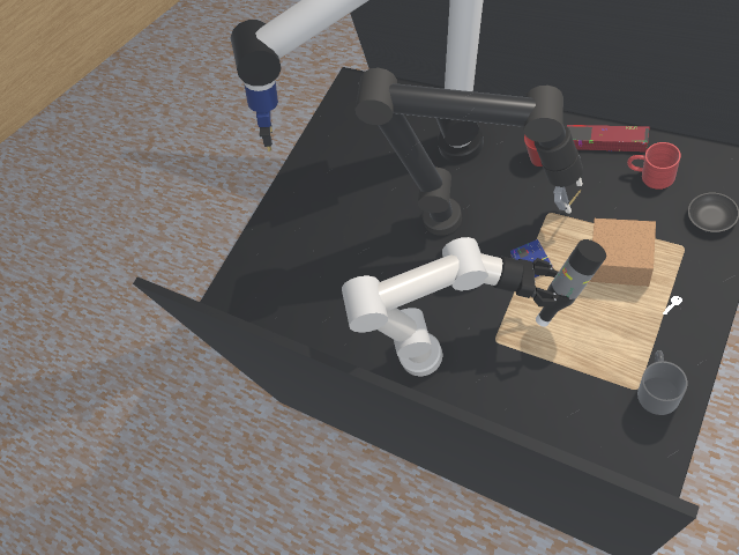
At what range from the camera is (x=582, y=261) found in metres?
1.287

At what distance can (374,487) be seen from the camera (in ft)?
6.984

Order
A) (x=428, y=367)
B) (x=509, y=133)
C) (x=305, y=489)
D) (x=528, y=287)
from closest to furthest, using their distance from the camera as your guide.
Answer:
(x=528, y=287), (x=428, y=367), (x=509, y=133), (x=305, y=489)

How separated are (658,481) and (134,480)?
5.829ft

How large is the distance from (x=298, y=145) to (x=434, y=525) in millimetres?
1214

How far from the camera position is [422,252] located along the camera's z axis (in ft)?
5.452

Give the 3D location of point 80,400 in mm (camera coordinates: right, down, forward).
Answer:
(-1113, 473, 2559)

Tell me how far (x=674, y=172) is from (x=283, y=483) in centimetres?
151.4

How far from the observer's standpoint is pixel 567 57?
175.9 cm

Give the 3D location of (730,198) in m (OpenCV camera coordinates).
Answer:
(0.813, -0.178, 1.498)

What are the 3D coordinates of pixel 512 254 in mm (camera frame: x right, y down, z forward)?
(336, -53, 1568)

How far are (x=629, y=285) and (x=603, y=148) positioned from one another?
37.8cm

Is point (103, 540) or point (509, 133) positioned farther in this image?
point (103, 540)

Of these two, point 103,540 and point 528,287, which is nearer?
point 528,287

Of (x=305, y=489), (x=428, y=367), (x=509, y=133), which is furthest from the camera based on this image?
(x=305, y=489)

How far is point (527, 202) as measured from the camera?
1.652 m

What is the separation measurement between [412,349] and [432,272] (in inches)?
7.47

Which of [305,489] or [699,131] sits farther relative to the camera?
[305,489]

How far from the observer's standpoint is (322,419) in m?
2.196

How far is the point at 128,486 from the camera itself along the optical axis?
2.345m

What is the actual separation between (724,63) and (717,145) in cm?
18.8

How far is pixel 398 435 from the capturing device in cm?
172.5

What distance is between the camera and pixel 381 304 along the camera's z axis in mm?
1236
